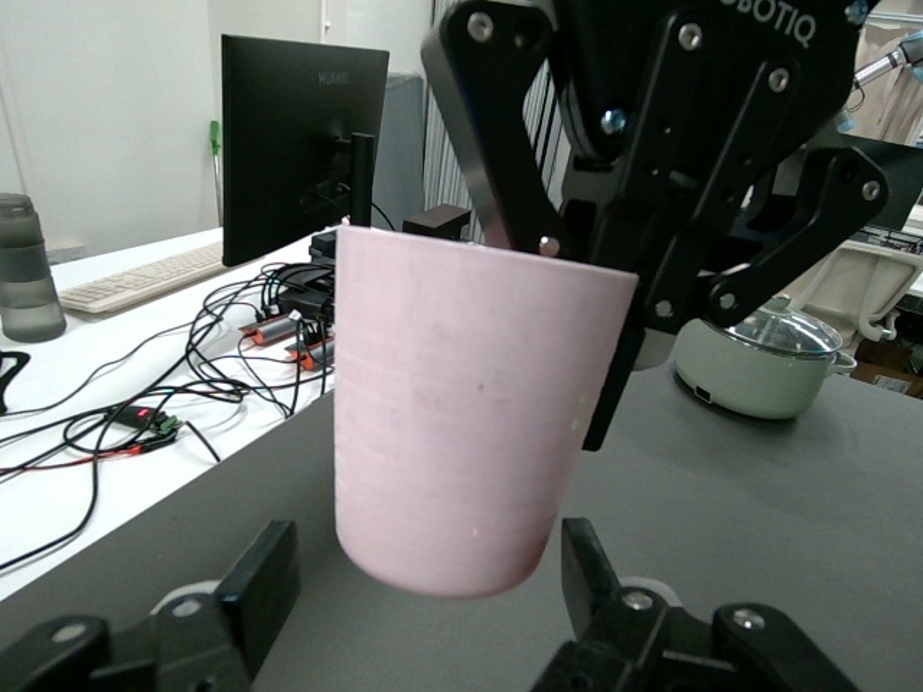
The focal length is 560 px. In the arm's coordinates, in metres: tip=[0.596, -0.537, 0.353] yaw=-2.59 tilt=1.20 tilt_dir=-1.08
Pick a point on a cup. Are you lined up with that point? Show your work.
Cup: pixel (462, 420)
Spot straight below the gripper: below the picture
Error right in the picture ≈ 0.001 m
Error up in the picture ≈ -0.019 m (measured in the arm's xy plane; from this camera angle, the point appears above the landing spot)
Picture right, in the arm's axes = (cos(yaw), sin(yaw)) = (cos(-2.59), sin(-2.59)) = (-0.852, -0.524)
Picture up, in the arm's axes = (-sin(yaw), cos(yaw)) = (0.524, -0.852)
Move = error right · picture right + error up · picture up = 0.001 · (-0.852, -0.524) + (-0.019) · (0.524, -0.852) = (-0.011, 0.016) m
Goal = tip + move = (0.596, -0.537) + (-0.011, 0.016) = (0.585, -0.521) m
Length of the move = √((-0.011)² + 0.016²) = 0.019 m
Lined up (within 0.02 m)? 0.019 < 0.02, so yes
